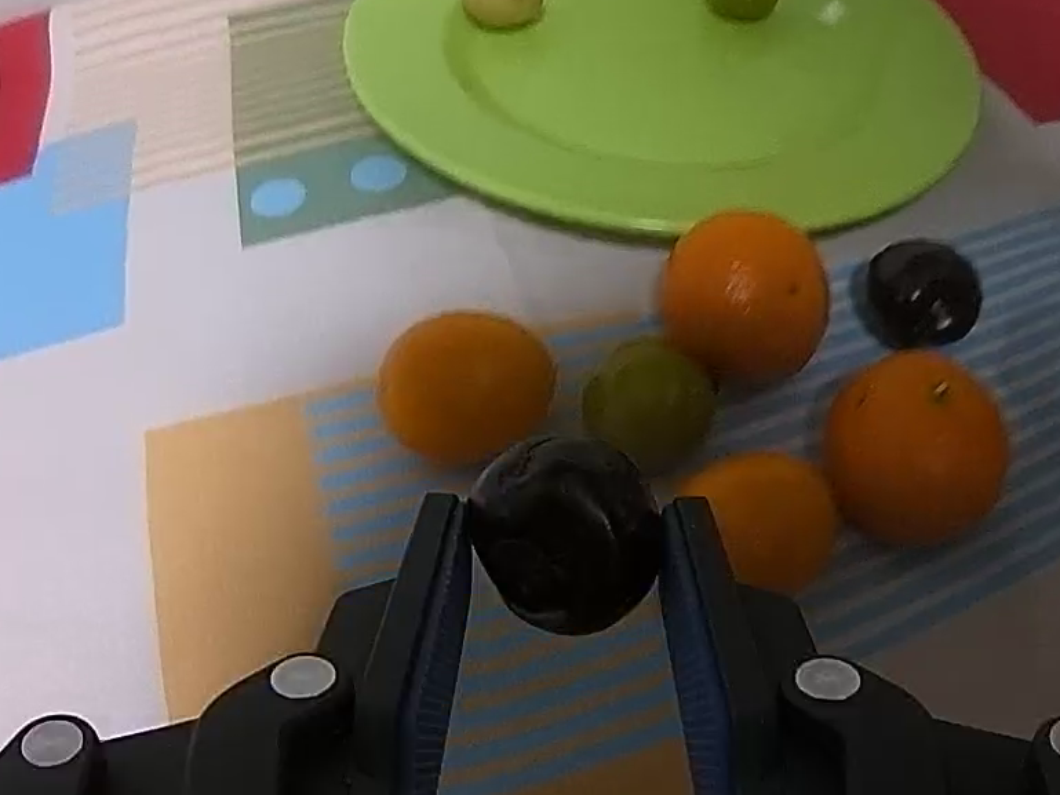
Prompt: Scanning the photo from top to bottom, do you reach the dark fruit at (569, 529) before the green fruit at (645, 400)?
Response: no

Prompt: Would it be correct to say the green fruit at (645, 400) sits farther from the lens than the dark fruit at (569, 529)?
Response: yes

Prompt: Is the sign of range_to(the dark fruit at (569, 529)) minus range_to(the green fruit at (645, 400)) positive or negative?
Response: negative

Prompt: If you cropped rows off the bottom of the photo one at a time, which of the green fruit at (645, 400) or the dark fruit at (569, 529) would disappear first?
Response: the dark fruit

